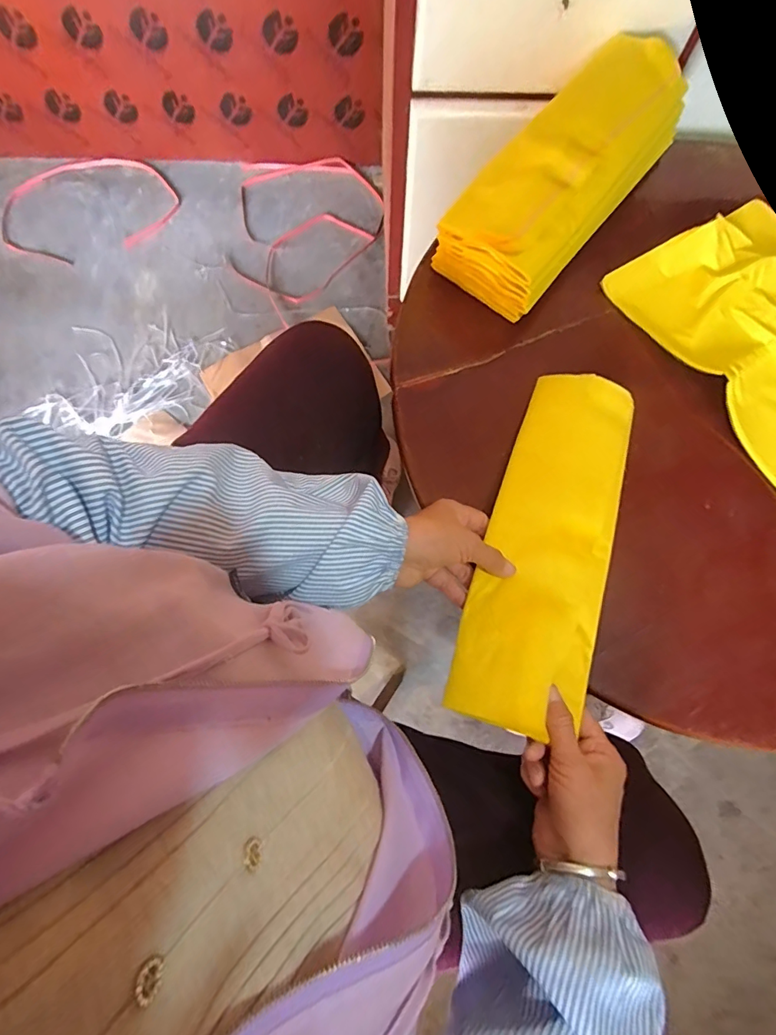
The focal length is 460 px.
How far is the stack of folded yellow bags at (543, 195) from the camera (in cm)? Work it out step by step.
Endpoints: (671, 44), (461, 290)
Actual size: about 36.9 cm
Apparent size = sqrt((671 - 461)^2 + (290 - 44)^2) = 323 px
Depth = focal length * actual size / apparent size = 460 * 36.9 / 323 = 52.6 cm
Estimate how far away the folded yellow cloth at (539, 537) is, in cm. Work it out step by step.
Endpoints: (586, 374), (509, 732)
Actual size: about 33.8 cm
Apparent size = sqrt((586 - 509)^2 + (732 - 374)^2) = 366 px
Depth = focal length * actual size / apparent size = 460 * 33.8 / 366 = 42.5 cm
